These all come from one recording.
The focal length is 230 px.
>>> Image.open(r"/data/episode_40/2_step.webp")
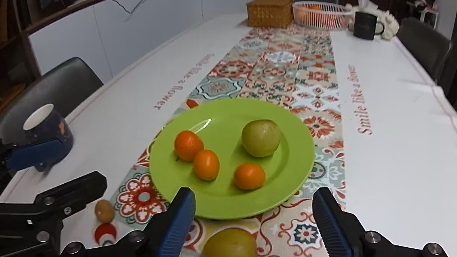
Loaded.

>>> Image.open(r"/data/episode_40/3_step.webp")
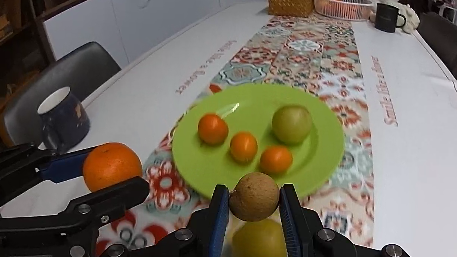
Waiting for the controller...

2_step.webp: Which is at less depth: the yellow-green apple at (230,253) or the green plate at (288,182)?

yellow-green apple

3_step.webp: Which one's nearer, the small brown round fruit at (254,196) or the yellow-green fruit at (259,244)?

small brown round fruit

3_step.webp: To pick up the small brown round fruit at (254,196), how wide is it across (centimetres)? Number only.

2.4

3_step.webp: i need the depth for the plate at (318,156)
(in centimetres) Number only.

26.3

